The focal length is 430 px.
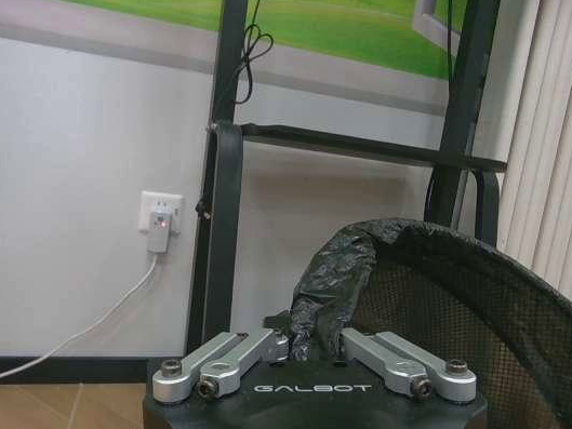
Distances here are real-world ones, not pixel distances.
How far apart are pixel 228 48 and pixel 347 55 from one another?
32.2cm

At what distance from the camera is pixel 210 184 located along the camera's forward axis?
0.78m

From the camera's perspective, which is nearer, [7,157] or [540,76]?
[7,157]

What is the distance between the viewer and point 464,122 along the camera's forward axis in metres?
0.94

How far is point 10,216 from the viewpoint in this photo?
82.6 cm

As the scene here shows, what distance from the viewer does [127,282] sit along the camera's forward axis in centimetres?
90.9

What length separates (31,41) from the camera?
78.9 centimetres

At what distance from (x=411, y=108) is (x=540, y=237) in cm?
43.4

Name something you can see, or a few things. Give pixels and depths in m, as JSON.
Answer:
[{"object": "bin", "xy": [470, 318], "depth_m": 0.284}, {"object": "black liner", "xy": [328, 275], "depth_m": 0.214}]

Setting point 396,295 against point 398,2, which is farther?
point 398,2

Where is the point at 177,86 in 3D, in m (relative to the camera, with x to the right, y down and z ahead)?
(-0.223, -0.262, 0.875)

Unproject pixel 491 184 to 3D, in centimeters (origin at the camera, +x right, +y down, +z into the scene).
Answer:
(40.2, -5.9, 83.9)

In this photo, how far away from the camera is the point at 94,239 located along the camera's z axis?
0.88m

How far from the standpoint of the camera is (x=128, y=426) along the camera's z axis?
2.613ft

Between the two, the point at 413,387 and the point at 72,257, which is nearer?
the point at 413,387

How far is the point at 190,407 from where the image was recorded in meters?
0.13

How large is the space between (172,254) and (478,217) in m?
0.64

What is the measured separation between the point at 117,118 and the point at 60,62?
14.3cm
